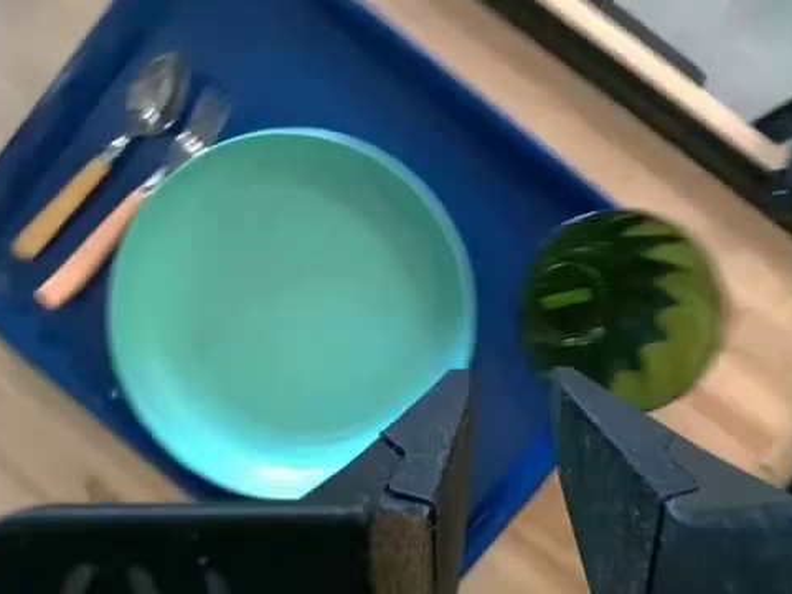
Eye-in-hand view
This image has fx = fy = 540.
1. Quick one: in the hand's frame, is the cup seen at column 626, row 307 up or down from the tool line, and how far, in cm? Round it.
down 3
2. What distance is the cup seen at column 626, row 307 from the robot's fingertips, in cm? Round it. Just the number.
14
